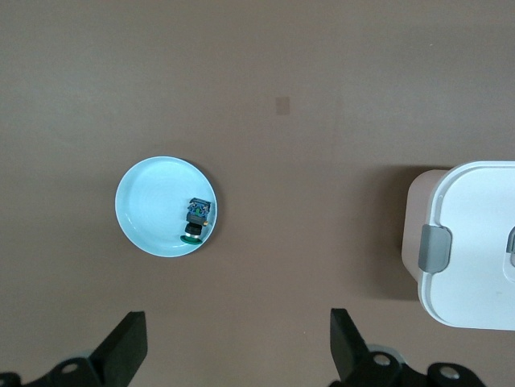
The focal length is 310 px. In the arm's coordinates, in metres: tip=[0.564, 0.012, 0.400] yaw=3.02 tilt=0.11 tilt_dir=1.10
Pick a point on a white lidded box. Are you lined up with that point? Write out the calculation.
White lidded box: at (475, 242)
Going straight down, the gripper lands at: (262, 188)
Error right in the image ≈ 0.288 m
Error up in the image ≈ -0.050 m
Image right, in the arm's axes = (cos(yaw), sin(yaw)) = (cos(3.02), sin(3.02)) = (-0.993, 0.121)
Image up, in the arm's axes = (-sin(yaw), cos(yaw)) = (-0.121, -0.993)
Move = error right × image right + error up × image up = 0.288 × (-0.993, 0.121) + (-0.050) × (-0.121, -0.993) = (-0.280, 0.084) m
Target = tip + move = (0.564, 0.012) + (-0.280, 0.084) = (0.284, 0.096) m
Distance to move = √((-0.280)² + 0.084²) = 0.292 m
Lined up (within 0.02 m)? 0.292 ≥ 0.02, so no
